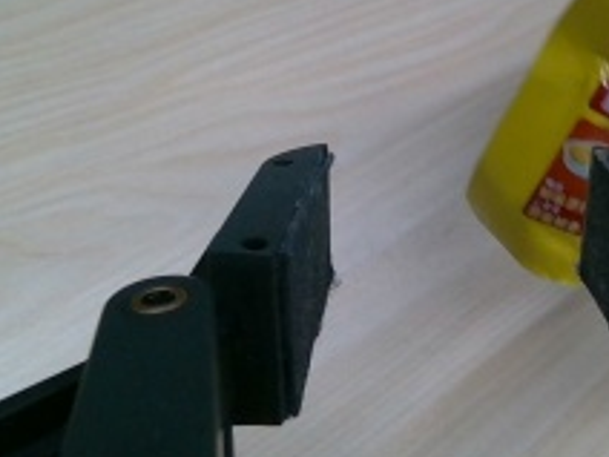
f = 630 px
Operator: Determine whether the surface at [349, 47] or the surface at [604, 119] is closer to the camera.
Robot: The surface at [604, 119].
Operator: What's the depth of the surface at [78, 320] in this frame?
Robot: 19.6 cm.
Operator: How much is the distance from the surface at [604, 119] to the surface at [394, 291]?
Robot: 9.2 cm.
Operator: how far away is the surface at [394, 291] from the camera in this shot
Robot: 20.9 cm.
